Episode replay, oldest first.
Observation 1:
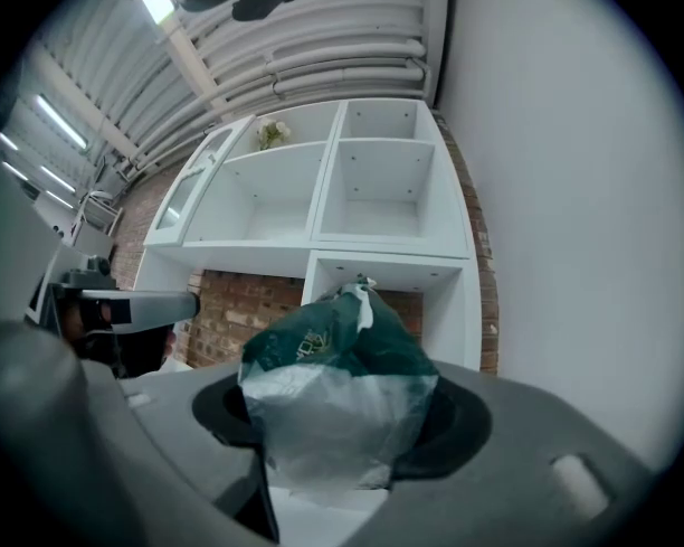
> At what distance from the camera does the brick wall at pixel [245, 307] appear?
Somewhere near 649 millimetres.
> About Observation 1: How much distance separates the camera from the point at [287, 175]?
Approximately 537 millimetres.
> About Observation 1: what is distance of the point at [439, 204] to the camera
It's roughly 376 millimetres from the lens.
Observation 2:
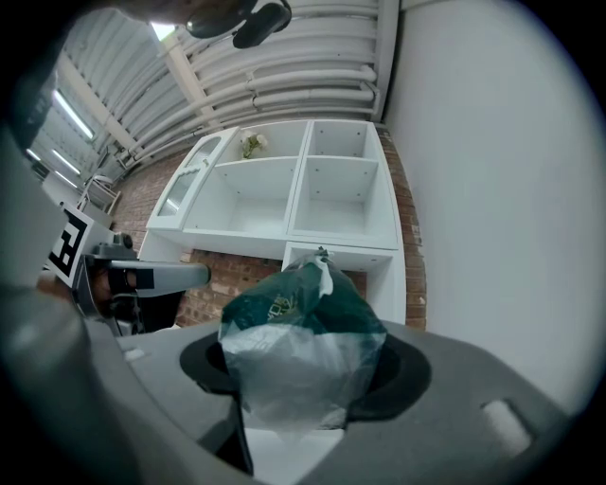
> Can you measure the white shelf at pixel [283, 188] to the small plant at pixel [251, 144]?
About 326 millimetres, straight-line.
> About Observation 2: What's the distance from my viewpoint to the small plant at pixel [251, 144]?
Approximately 667 millimetres.
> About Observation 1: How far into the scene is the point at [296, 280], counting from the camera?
Around 652 millimetres.
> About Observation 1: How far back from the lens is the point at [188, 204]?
Roughly 407 millimetres.
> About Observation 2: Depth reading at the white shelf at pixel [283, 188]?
I'd estimate 681 millimetres.
